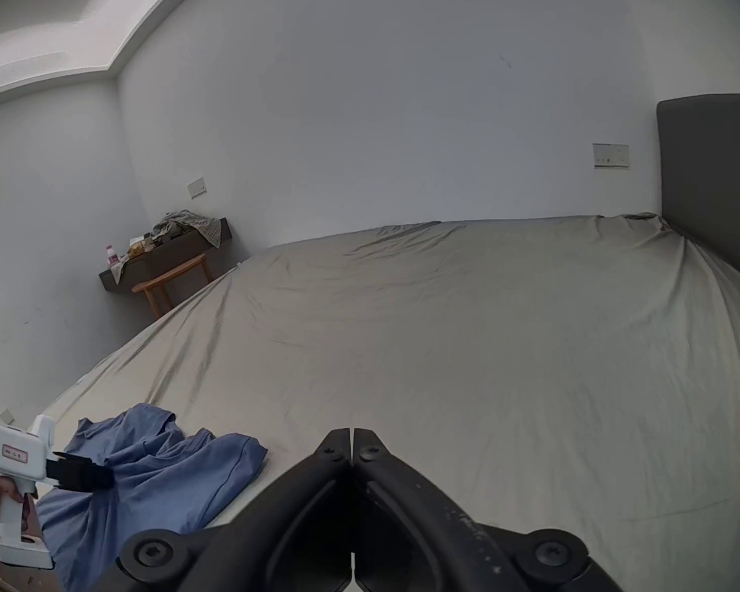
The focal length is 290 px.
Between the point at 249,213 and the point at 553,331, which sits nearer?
the point at 553,331

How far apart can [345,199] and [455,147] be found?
21.88 inches

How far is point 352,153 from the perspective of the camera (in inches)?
47.11

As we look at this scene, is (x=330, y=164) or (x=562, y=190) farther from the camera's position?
(x=330, y=164)

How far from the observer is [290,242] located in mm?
1534

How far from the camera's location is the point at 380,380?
0.427 metres

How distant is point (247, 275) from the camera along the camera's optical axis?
113.5 centimetres

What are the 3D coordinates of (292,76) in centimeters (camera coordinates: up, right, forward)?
(104.9, -35.4, 108.4)

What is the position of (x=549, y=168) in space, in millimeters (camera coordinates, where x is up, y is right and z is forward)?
(511, 716, 940)

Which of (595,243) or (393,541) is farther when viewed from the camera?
(595,243)

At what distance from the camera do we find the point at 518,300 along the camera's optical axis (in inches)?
21.11

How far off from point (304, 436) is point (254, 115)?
4.996 feet

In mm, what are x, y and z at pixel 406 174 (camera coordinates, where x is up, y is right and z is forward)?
(521, 160, 1165)

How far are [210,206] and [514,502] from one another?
6.483ft

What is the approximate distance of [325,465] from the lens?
0.078 meters

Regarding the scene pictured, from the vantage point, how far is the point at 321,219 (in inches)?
55.46

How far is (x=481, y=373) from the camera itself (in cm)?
38.8

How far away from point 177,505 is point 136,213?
7.945ft

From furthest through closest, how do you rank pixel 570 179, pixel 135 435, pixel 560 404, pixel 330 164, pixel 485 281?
pixel 330 164
pixel 570 179
pixel 485 281
pixel 135 435
pixel 560 404

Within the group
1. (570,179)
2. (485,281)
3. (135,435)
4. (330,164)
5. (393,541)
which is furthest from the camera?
(330,164)

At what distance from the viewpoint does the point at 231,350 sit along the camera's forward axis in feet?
1.982

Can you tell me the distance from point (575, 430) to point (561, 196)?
1053 millimetres

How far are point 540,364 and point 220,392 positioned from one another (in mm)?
540
